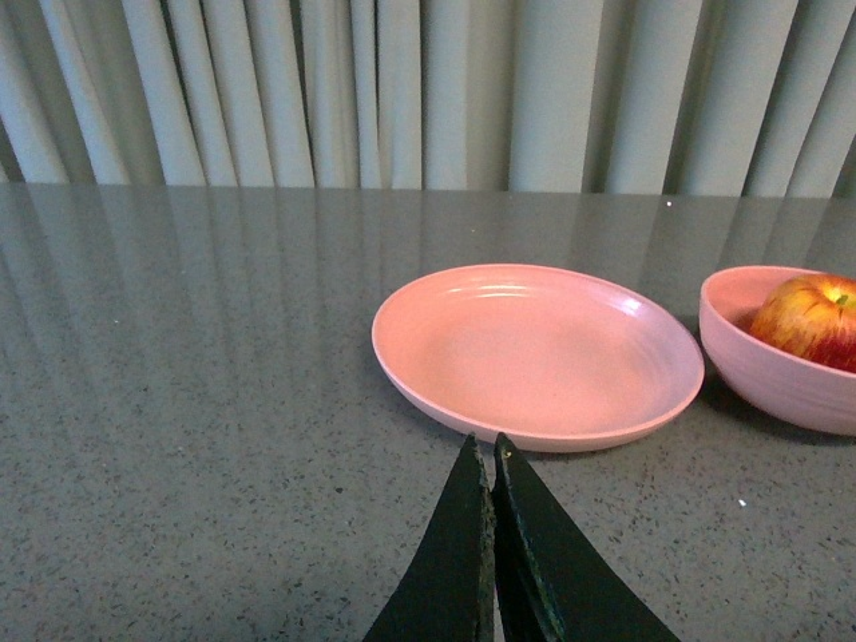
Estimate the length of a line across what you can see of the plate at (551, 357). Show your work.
Physical size ≈ 18.4 cm
Edge pixels: (374, 324), (697, 391)
Apparent size = √((697 - 374)² + (391 - 324)²) = 330 px
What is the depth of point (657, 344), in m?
0.336
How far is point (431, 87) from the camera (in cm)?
63.5
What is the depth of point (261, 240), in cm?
53.6
